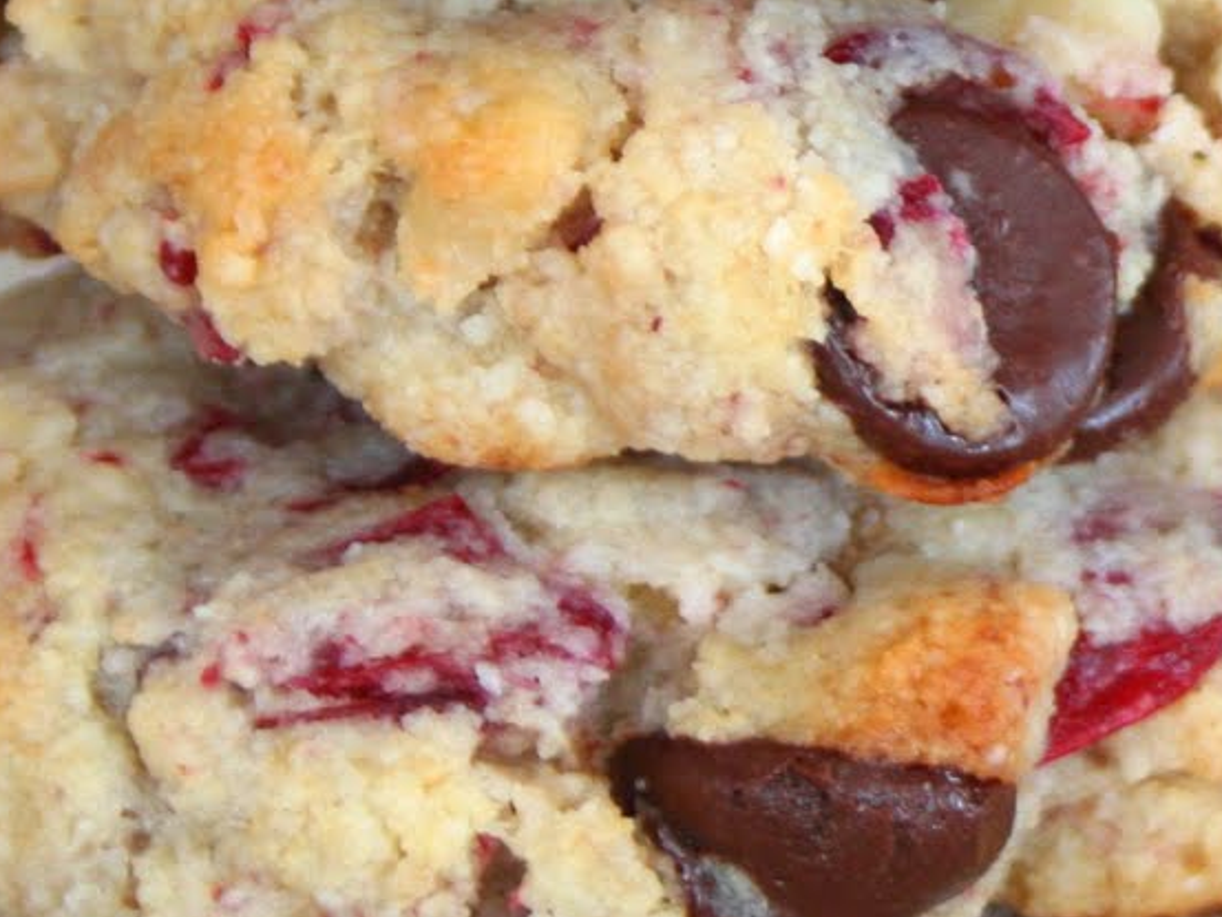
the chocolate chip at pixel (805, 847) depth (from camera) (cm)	24.2
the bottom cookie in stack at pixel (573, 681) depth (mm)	246
